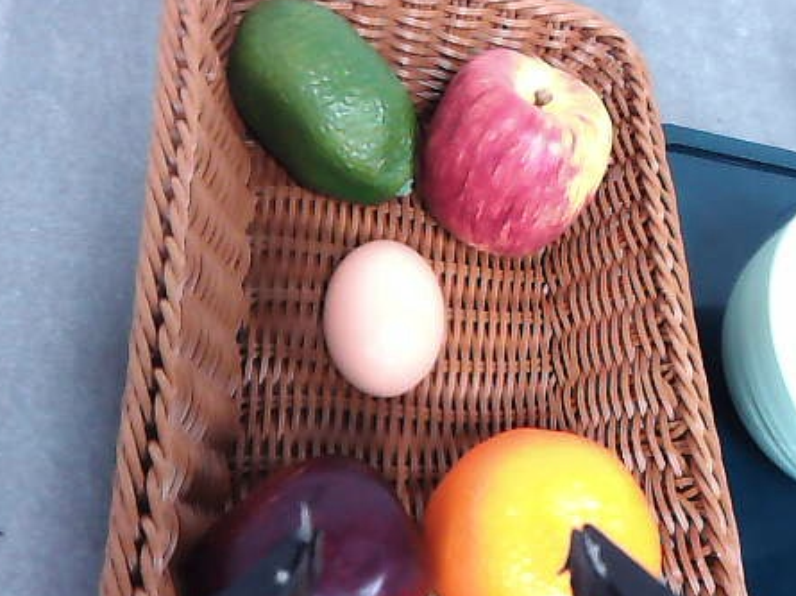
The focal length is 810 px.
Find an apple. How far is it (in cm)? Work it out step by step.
Location: (516, 151)
Opposite edges: (470, 241), (556, 68)
Apparent size = √((556 - 470)² + (241 - 68)²) = 193 px
Real size ≈ 7.5 cm
Depth = focal length · real size / apparent size = 810 · 7.5 / 193 = 31.5 cm
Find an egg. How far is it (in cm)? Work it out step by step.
Location: (385, 312)
Opposite edges: (384, 240), (384, 396)
Apparent size = 396 - 240 = 156 px
Real size ≈ 5.7 cm
Depth = focal length · real size / apparent size = 810 · 5.7 / 156 = 29.6 cm
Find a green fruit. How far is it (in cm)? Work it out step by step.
Location: (317, 97)
Opposite edges: (244, 18), (406, 190)
Apparent size = √((406 - 244)² + (190 - 18)²) = 236 px
Real size ≈ 8.4 cm
Depth = focal length · real size / apparent size = 810 · 8.4 / 236 = 28.8 cm
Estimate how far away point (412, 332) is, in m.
0.281
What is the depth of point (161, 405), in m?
0.227
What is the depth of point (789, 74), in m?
0.494
